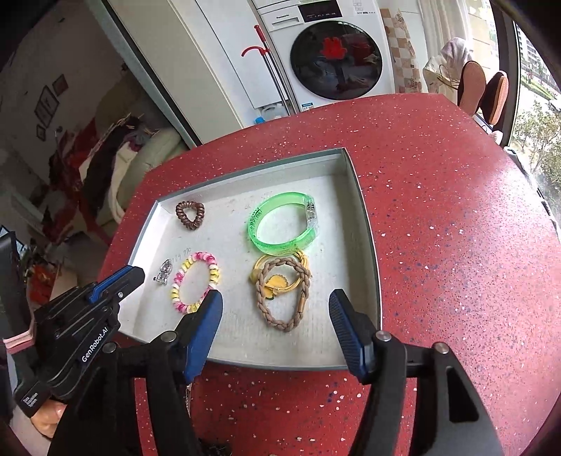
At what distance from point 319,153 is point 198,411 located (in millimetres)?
299

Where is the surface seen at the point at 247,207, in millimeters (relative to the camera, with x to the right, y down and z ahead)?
(-34, -40, 264)

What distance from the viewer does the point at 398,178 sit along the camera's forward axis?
211 mm

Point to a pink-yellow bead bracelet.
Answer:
(195, 282)

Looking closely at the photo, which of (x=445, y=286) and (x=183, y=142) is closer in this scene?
(x=445, y=286)

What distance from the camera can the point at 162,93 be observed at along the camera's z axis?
2.606 ft

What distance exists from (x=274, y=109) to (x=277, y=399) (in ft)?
4.537

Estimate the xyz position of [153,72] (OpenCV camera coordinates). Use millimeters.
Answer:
(-589, -807, 681)

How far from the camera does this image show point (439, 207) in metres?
0.173

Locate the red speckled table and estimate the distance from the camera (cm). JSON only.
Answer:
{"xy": [455, 228], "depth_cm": 15.5}

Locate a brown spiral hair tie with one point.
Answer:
(190, 215)

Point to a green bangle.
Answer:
(284, 228)

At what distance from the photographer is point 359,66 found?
2.616 ft

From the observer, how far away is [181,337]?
77 millimetres

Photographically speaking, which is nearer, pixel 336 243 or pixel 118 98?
pixel 336 243

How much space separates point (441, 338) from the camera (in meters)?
0.117

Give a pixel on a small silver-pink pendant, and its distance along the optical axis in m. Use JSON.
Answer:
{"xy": [163, 272], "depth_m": 0.247}

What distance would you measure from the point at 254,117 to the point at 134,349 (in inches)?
54.06

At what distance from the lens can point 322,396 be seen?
5.10 inches

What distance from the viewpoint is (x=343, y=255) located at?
0.186 meters

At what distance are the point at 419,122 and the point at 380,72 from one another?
964 mm

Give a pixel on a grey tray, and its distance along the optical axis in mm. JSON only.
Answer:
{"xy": [368, 245], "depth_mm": 153}

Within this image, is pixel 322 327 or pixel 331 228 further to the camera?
pixel 331 228
